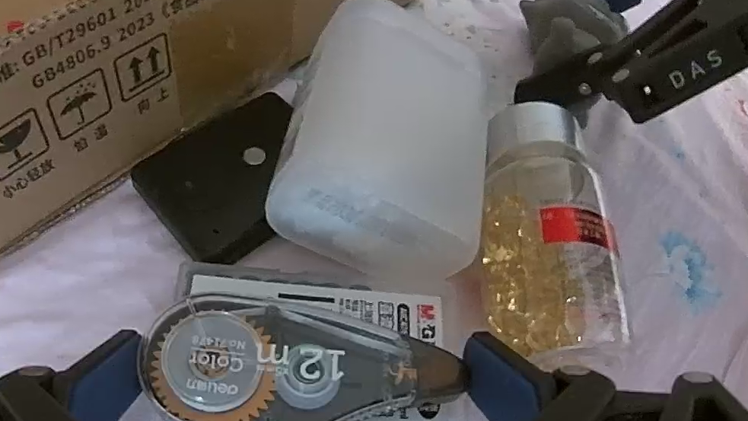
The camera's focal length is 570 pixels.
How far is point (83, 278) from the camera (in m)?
0.176
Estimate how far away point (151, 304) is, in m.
0.174
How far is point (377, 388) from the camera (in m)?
0.136
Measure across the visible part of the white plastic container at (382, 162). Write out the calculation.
Real size ~ 6.0 cm
Opposite edges: (293, 112), (484, 166)
Apparent size = sqrt((484 - 293)**2 + (166 - 112)**2) = 198 px
